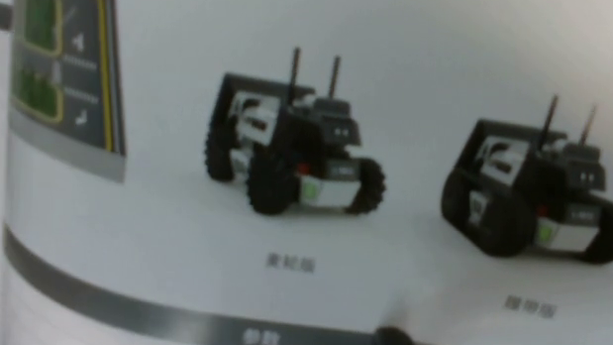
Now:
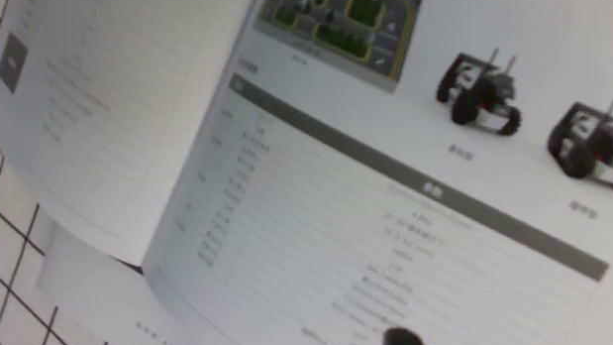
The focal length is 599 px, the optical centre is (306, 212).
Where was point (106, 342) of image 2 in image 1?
out of view
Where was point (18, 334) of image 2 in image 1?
out of view
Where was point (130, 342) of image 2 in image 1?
out of view
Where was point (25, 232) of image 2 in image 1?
out of view
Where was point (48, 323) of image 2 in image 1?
out of view
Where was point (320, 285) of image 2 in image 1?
out of view
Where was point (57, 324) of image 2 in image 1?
out of view
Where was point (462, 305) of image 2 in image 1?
out of view
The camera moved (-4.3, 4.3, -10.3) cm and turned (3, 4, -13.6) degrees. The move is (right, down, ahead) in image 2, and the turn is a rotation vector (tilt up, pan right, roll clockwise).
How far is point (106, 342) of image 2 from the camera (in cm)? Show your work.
Same point in image 1: out of view, so can't triangulate
Estimated depth ≈ 36.2 cm
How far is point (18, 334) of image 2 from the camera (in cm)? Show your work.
Same point in image 1: out of view, so can't triangulate
Estimated depth ≈ 41.2 cm
